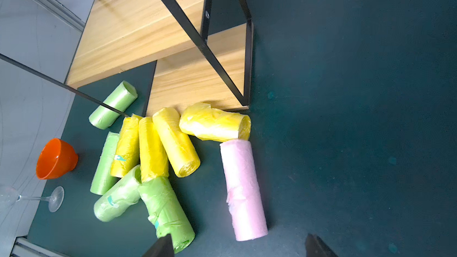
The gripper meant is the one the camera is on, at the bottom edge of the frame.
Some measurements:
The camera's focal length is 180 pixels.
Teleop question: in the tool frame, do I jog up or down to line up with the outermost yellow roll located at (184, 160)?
Down
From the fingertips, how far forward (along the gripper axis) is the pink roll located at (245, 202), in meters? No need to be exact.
~0.14 meters
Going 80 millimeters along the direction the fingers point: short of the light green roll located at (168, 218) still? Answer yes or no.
Yes
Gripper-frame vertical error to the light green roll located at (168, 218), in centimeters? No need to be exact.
Down 16 centimeters
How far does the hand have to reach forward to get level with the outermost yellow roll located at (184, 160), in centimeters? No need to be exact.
~23 centimeters
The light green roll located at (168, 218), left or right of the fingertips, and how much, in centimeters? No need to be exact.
Left 12 centimeters
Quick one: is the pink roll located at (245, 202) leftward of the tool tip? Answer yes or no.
No
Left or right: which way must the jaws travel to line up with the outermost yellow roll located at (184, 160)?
Left
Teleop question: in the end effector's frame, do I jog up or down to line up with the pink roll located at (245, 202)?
Down
